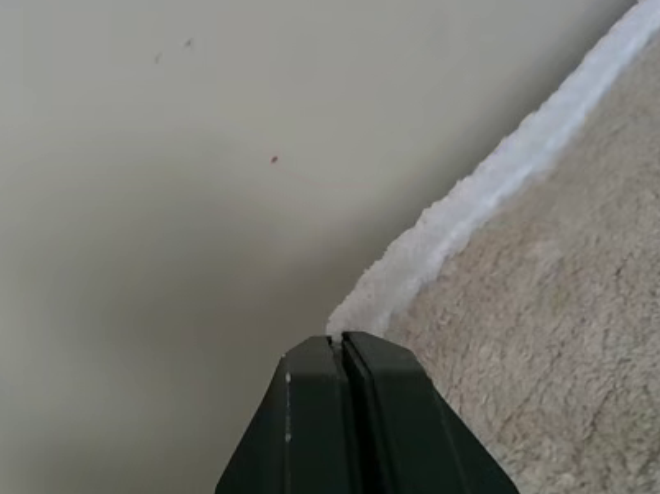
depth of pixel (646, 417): 10.6 centimetres
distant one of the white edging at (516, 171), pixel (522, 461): The white edging at (516, 171)
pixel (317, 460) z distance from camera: 6.3 centimetres
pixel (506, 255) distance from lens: 12.0 centimetres
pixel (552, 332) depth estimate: 11.3 centimetres
